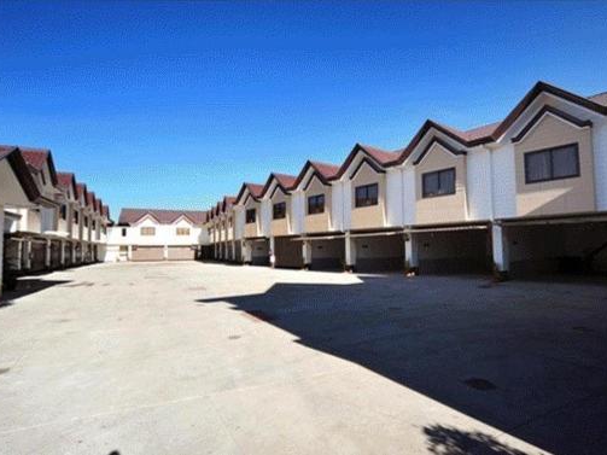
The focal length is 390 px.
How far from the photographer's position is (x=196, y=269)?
35.8 m

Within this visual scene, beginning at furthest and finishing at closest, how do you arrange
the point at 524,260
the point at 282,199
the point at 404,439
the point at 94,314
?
the point at 282,199 > the point at 524,260 > the point at 94,314 > the point at 404,439

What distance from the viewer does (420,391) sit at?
16.3 ft

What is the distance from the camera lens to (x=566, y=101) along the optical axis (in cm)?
1512

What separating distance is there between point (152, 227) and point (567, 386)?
67.9 m

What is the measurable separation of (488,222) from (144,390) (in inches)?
676

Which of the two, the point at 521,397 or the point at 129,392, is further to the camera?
the point at 129,392

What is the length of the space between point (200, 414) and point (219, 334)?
4305 mm

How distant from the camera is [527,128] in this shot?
16.4 metres

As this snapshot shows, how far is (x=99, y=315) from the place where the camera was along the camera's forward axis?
1229 centimetres

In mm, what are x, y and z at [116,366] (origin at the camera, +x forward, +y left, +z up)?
(6842, 3089, -2317)

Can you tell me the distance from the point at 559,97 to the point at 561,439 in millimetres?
16107

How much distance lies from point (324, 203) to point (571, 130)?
56.0ft

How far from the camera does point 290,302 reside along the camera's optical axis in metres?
13.6

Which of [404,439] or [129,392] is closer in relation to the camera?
[404,439]

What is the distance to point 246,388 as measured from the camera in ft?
17.9

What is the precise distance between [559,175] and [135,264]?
47.1 metres

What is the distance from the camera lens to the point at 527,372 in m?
5.44

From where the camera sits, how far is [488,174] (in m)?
18.2

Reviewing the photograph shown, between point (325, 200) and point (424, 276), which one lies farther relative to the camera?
point (325, 200)

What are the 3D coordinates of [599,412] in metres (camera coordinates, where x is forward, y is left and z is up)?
(4.08, -3.30, -2.06)

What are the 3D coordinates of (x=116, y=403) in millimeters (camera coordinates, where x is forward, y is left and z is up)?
(5146, 2323, -2212)

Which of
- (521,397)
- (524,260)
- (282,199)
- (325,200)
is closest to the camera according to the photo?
(521,397)
